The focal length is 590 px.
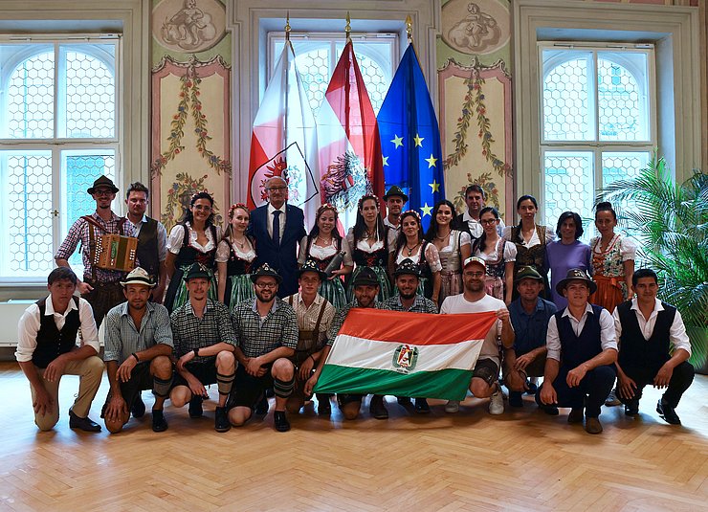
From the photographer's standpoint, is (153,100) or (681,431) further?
(153,100)

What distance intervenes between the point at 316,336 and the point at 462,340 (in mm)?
974

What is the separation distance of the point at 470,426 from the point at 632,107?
4.68 meters

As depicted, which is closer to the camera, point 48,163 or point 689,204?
point 689,204

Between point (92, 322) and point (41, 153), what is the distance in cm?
342

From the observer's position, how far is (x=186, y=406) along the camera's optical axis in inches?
164

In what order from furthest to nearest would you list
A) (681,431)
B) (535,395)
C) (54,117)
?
1. (54,117)
2. (535,395)
3. (681,431)

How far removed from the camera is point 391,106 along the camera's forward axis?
5.73m

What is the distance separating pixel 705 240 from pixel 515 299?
1.96 meters

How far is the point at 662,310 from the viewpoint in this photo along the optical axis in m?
3.77

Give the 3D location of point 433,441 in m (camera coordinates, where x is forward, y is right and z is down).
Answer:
(3.27, 0.44, 1.03)

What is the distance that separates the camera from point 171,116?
19.1 feet

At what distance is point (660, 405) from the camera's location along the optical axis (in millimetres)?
3797

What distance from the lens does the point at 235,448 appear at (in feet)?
10.4

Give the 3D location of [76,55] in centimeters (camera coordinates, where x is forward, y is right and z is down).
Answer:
(625, -295, -213)

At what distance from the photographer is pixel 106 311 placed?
13.8 feet

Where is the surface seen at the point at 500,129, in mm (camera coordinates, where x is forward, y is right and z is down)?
(5992, 1494, -1285)

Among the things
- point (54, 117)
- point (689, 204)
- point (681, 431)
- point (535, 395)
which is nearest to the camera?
point (681, 431)

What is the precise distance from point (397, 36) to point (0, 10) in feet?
13.2

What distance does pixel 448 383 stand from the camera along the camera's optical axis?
12.3 ft

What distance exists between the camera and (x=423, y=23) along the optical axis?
5.92 m

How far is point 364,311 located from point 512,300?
1190mm

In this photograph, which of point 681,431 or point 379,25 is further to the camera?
point 379,25
